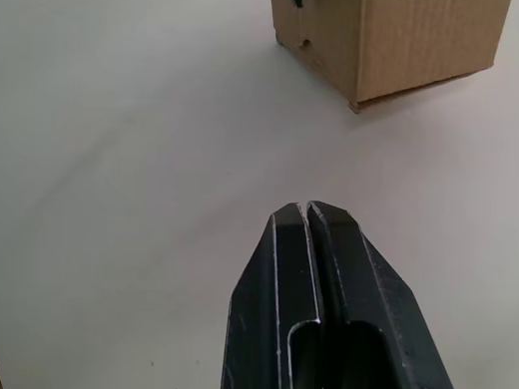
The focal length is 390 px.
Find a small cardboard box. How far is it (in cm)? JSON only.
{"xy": [384, 28], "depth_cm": 16.5}
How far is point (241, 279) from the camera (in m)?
0.071
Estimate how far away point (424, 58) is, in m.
0.184
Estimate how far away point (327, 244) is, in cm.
7.2
